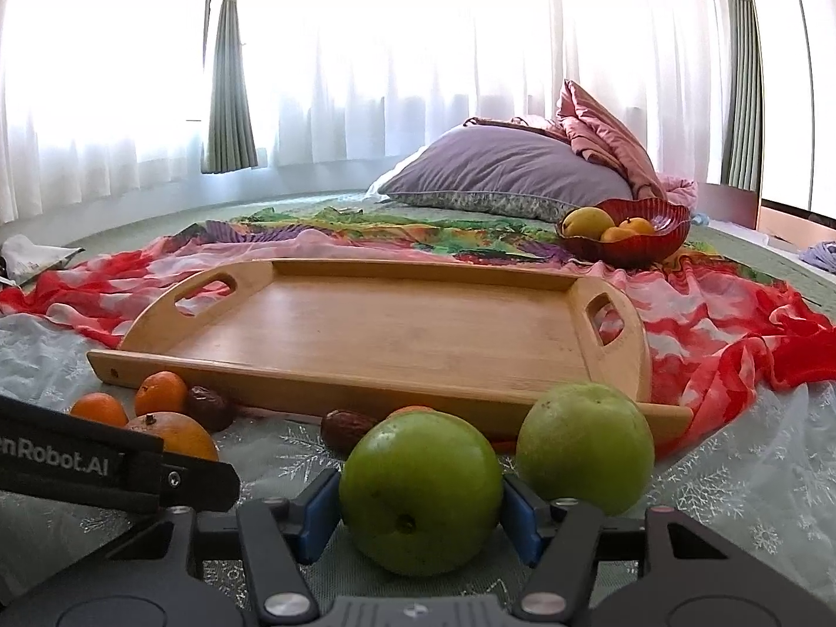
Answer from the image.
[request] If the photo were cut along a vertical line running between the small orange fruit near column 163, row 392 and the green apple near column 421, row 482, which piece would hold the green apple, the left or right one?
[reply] right
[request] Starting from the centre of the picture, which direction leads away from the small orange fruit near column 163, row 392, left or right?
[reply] right
